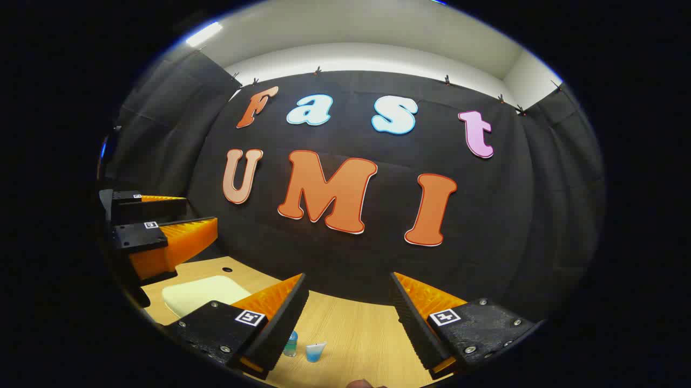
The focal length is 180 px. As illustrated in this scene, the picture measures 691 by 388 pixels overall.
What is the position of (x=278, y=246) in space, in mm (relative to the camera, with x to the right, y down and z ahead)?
(-300, 231, 674)

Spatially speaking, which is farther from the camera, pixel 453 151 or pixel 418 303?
pixel 453 151

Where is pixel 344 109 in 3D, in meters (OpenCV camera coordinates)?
(-0.019, -0.451, 0.686)

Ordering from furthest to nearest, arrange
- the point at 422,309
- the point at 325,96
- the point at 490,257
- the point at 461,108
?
the point at 325,96 > the point at 461,108 > the point at 490,257 > the point at 422,309

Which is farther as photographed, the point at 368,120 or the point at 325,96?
the point at 325,96

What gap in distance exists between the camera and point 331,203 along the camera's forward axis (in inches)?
24.82

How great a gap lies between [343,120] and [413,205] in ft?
1.585

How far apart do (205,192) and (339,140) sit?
2.724 ft

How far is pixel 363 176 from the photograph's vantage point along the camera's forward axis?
0.618m

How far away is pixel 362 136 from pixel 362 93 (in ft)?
0.953

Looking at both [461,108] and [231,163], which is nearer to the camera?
[461,108]

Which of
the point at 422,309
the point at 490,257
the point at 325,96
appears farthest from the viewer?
the point at 325,96

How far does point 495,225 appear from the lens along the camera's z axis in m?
0.519

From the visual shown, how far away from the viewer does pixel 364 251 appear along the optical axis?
24.01 inches

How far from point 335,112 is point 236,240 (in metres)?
0.834

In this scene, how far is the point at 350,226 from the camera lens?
24.11 inches

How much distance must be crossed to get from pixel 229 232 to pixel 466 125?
4.117ft

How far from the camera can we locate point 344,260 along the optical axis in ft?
2.051

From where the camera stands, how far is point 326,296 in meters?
0.655

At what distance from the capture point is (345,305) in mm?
606

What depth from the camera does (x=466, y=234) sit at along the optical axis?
54.5cm

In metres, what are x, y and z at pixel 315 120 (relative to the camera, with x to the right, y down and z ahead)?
(-0.150, -0.398, 0.705)

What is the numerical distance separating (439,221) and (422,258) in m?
0.170
